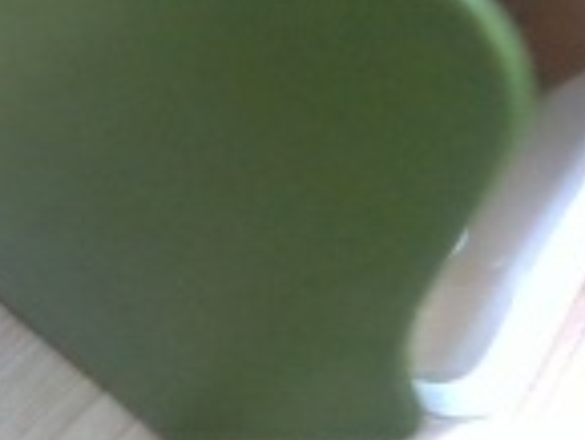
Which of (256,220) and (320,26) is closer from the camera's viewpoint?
(320,26)

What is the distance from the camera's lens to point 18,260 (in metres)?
0.161

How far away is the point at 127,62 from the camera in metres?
0.102

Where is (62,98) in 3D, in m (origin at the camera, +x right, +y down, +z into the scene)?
(-0.031, -0.016, 0.116)

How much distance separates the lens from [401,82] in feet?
0.263

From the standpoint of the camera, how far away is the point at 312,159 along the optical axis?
0.308 ft

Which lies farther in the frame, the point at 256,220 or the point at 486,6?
the point at 256,220

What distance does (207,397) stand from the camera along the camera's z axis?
0.149 metres

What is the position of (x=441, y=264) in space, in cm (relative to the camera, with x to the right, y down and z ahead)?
(1.4, 0.4, 9.5)

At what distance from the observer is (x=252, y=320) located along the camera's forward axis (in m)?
0.124

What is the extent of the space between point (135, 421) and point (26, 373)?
24mm

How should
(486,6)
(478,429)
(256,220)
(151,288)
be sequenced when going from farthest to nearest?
(478,429) → (151,288) → (256,220) → (486,6)

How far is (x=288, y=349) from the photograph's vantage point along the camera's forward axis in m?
0.123

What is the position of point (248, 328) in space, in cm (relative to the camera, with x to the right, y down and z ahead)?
(-0.7, 1.5, 12.6)

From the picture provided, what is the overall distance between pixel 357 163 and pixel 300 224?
1.4 cm

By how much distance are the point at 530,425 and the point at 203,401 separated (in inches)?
3.19

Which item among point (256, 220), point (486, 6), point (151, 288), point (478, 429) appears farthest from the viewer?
point (478, 429)

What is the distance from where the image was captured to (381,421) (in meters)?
0.122

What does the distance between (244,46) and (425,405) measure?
0.057m

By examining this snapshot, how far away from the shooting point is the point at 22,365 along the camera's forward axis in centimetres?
17.8

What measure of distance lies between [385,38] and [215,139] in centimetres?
2.9
